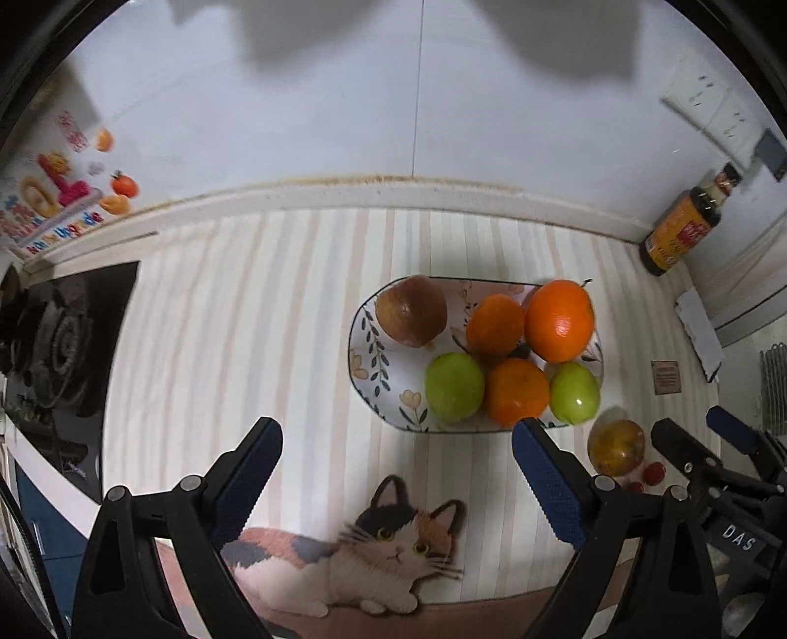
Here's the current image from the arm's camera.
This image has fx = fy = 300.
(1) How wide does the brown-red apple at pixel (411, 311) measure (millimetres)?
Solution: Close to 64 millimetres.
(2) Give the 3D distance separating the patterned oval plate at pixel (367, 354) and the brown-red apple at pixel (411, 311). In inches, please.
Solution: The distance is about 2.7 inches.
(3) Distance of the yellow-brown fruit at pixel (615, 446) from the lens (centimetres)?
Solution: It's roughly 22.7 centimetres from the lens.
